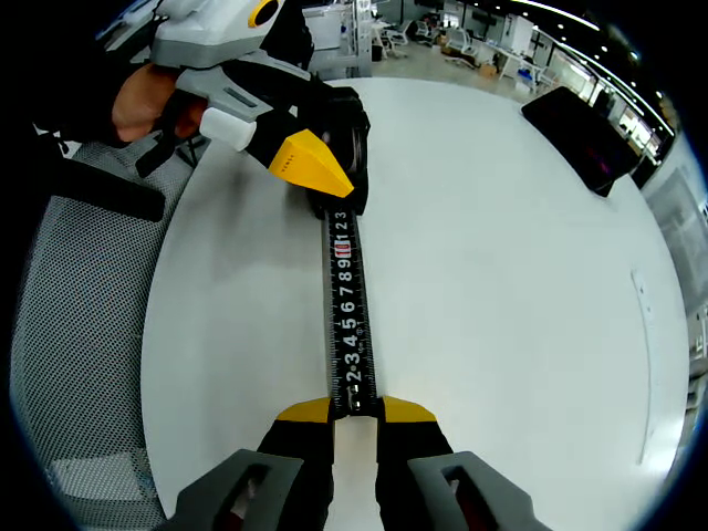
Q1. Camera distance of the spot at (372, 381)? Roughly is fine.
A1. 4 in

Q2. So how far is the spot at (460, 210) from the case located at (352, 127)? Roughly is fine.
A2. 4 in

Q3. From where this photo was taken, how far away is the case located at (352, 127)? Roughly is fine.
A3. 5 in

Q4. Please report the distance between the lens and the blade located at (346, 310). Roughly is fine.
A4. 5 in

Q5. Which is closer: the spot at (460, 210), the spot at (336, 179)?
A5. the spot at (336, 179)

Q6. How far is the blade located at (346, 310) to the spot at (336, 179)? Roughly is fine.
A6. 3 in

